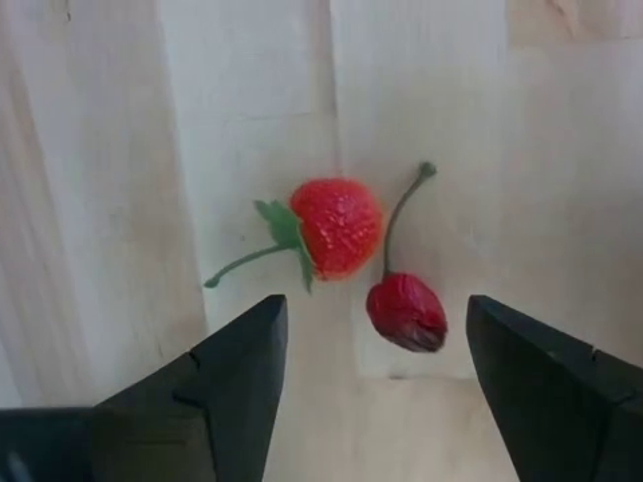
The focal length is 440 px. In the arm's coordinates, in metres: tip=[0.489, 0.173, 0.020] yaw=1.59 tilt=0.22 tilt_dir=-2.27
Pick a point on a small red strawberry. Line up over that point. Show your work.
Small red strawberry: pixel (327, 226)
Going straight down, the gripper lands at: (392, 307)
Offset right in the picture: about -0.017 m
Offset up in the picture: about 0.021 m
Picture right, in the arm's axes = (cos(yaw), sin(yaw)) = (cos(1.59), sin(1.59)) = (-0.019, 1.000)
Picture up, in the arm's axes = (-sin(yaw), cos(yaw)) = (-1.000, -0.019)
Move = offset right * picture right + offset up * picture up = -0.017 * (-0.019, 1.000) + 0.021 * (-1.000, -0.019) = (-0.021, -0.017) m
Goal = tip + move = (0.489, 0.173) + (-0.021, -0.017) = (0.468, 0.156) m
Length of the move = sqrt((-0.021)^2 + (-0.017)^2) = 0.027 m
Lined up already (within 0.02 m)? 0.027 >= 0.02, so no
